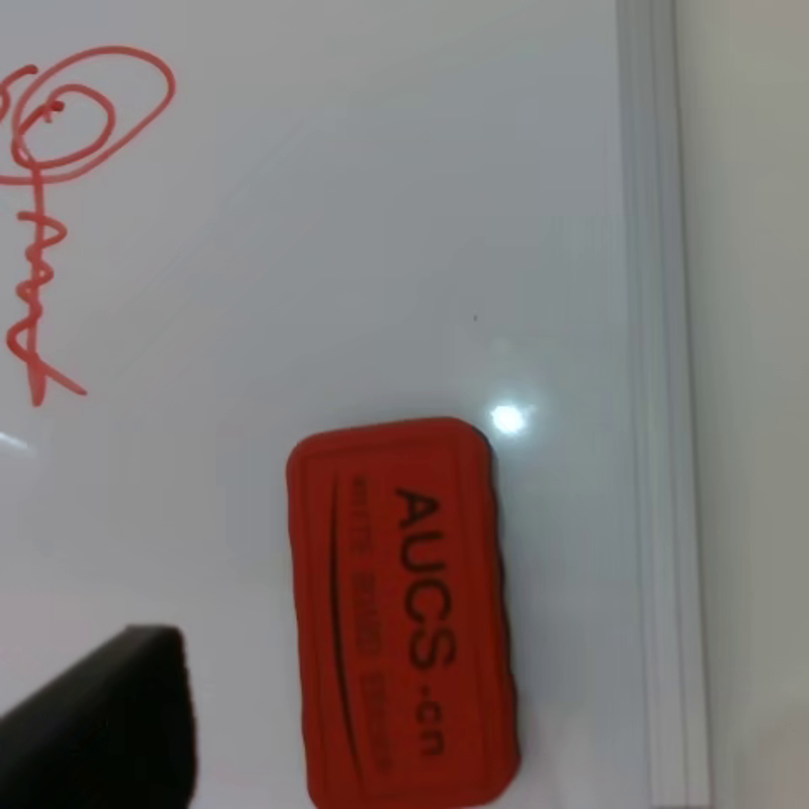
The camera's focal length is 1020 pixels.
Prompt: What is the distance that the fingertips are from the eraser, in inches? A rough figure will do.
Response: 7 inches

